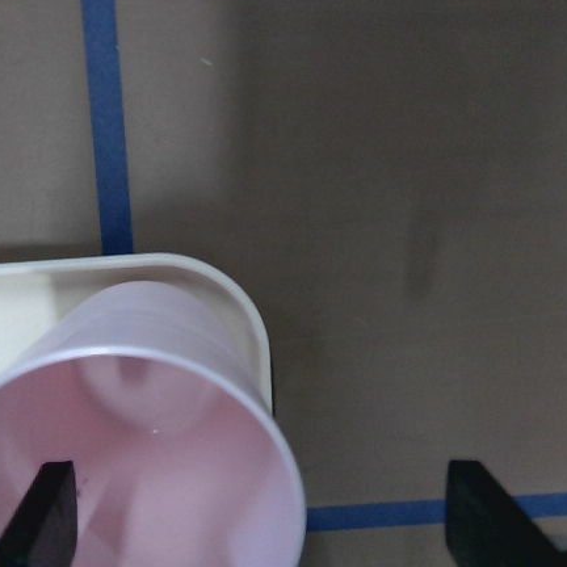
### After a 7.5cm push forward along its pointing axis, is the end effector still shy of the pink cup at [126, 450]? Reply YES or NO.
NO

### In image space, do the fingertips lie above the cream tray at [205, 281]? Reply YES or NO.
NO

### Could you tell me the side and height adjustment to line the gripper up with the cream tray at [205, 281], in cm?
Left: 2cm, then up: 4cm

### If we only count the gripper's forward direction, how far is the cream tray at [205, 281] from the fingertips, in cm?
4cm

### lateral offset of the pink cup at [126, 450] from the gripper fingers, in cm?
Left: 4cm

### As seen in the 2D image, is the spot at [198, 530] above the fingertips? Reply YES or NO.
NO

